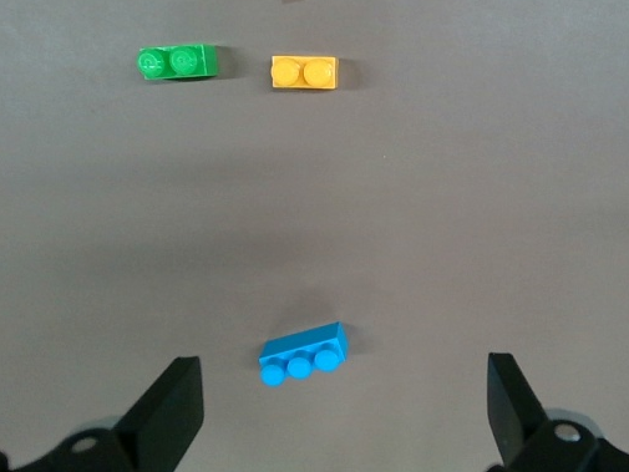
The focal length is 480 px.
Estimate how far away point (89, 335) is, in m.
0.581
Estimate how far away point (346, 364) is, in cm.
59.1
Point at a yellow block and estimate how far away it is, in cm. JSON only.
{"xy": [304, 71], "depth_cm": 47.0}
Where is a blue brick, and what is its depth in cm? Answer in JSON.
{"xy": [303, 353], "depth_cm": 54.9}
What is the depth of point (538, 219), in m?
0.550
